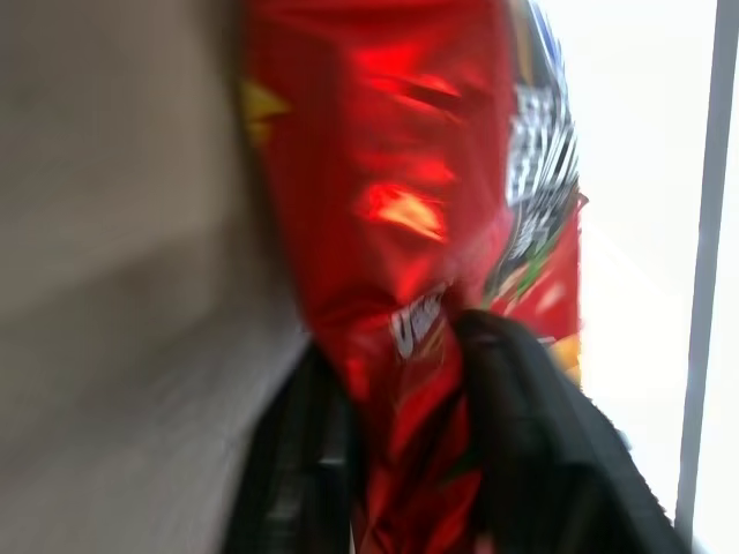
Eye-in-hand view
Give me the depth of point [521, 143]. (in inches) Roughly is fine. Leave out the unit. -> 4
Compute the depth of the snack packet @ [405, 231] in camera coordinates. (in inches) Roughly is fine. Leave out the unit. -> 3
Point [467, 483] is how far from the camera? (in inches) Roughly is fine. Leave out the unit. -> 3
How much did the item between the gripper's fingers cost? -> I can't tell its price from the photo.
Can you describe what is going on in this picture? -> A shiny red foil packet with some printed areas is held between the dark fingers of a gripper. The view is close up and blurry. There is a dull grey-brown surface on the left and a bright white area crossed by a grey strip on the right.
